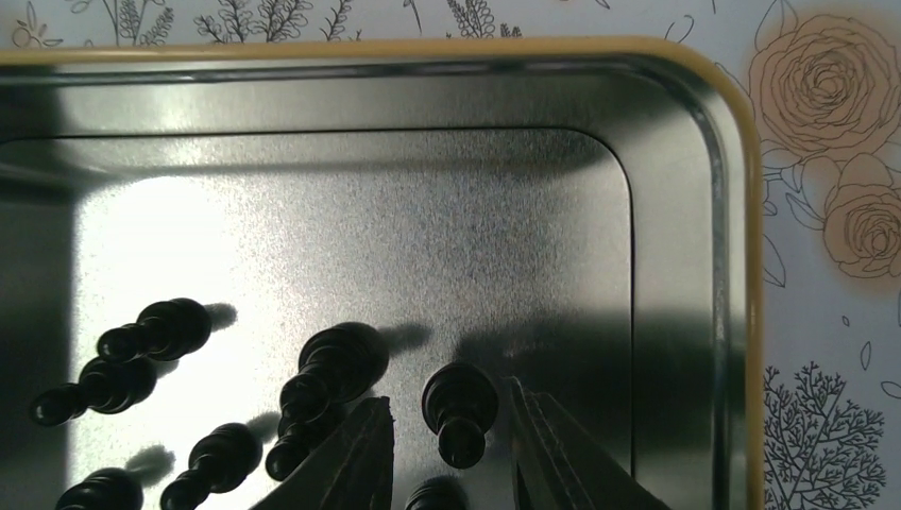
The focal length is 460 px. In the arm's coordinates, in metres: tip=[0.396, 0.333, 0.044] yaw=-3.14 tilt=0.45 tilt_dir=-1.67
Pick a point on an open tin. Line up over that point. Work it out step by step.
Open tin: at (734, 267)
Going straight down, the gripper lands at: (461, 421)
Gap right in the image ≈ 0.044 m
Gap up in the image ≈ 0.032 m
Image right, in the arm's axes = (cos(yaw), sin(yaw)) = (cos(-3.14), sin(-3.14)) = (-1.000, -0.002)
Image up, in the arm's axes = (-sin(yaw), cos(yaw)) = (0.002, -1.000)
Move = gap right · image right + gap up · image up = 0.044 · (-1.000, -0.002) + 0.032 · (0.002, -1.000) = (-0.044, -0.032) m
New position = tip + move = (0.396, 0.333) + (-0.044, -0.032) = (0.352, 0.301) m
Length of the move = √((-0.044)² + (-0.032)²) = 0.054 m
Lined up to begin with (within 0.02 m)? 0.054 ≥ 0.02, so no
